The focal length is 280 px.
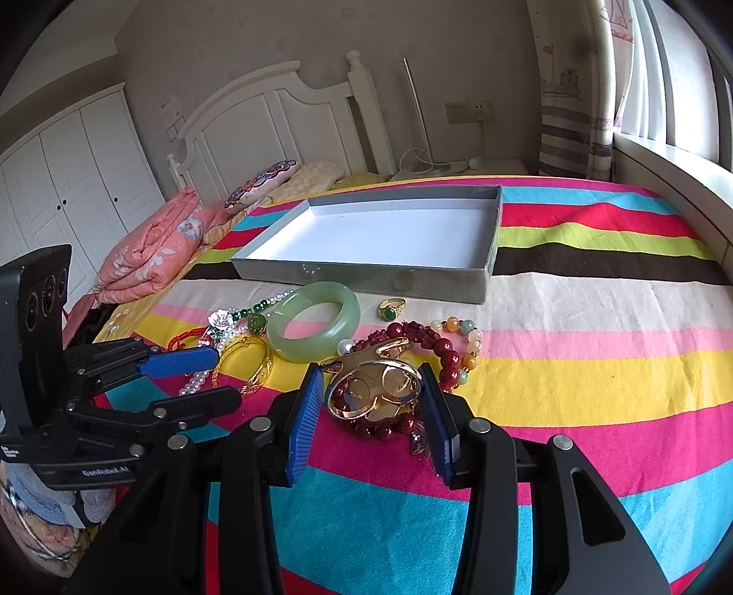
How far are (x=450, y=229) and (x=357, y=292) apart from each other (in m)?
0.13

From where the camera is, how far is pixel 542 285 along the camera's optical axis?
195 millimetres

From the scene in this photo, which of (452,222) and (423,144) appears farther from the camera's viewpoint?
(423,144)

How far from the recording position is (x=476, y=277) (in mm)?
184

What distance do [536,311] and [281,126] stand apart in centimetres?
139.1

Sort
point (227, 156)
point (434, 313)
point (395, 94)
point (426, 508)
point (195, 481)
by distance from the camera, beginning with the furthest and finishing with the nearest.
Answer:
1. point (227, 156)
2. point (395, 94)
3. point (434, 313)
4. point (426, 508)
5. point (195, 481)

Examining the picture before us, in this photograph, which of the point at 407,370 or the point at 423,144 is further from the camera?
the point at 423,144

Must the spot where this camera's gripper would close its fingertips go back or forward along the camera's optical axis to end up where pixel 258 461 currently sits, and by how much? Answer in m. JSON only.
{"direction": "back", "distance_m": 0.067}

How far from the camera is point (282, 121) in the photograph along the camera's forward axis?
3.635ft

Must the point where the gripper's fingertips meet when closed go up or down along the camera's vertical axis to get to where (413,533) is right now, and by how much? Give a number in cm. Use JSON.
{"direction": "down", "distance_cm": 7.4}

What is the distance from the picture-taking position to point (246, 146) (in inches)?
49.68

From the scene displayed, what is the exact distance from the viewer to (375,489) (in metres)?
0.12

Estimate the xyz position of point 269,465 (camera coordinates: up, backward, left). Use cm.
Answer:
(-4.5, -6.5, 2.7)

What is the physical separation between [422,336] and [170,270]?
46.44 inches

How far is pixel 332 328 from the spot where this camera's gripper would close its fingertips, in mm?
76

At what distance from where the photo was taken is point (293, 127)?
44.10 inches

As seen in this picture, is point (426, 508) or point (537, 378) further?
point (537, 378)

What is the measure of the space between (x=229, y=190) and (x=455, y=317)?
177.2 cm

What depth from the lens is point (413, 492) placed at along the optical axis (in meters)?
0.12

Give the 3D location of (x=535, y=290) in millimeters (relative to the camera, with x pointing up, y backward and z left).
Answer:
(9, -193, -131)

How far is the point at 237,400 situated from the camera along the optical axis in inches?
5.63

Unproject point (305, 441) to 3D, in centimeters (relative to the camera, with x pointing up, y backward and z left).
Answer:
(-4.6, -8.3, 2.0)

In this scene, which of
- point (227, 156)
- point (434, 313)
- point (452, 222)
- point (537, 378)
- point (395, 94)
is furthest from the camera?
point (227, 156)

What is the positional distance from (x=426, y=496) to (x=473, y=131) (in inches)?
46.67

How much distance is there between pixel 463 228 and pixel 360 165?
3.413 ft

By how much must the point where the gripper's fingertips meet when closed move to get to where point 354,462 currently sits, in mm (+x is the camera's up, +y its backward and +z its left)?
(-52, -9, 9)

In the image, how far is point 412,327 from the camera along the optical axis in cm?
18.0
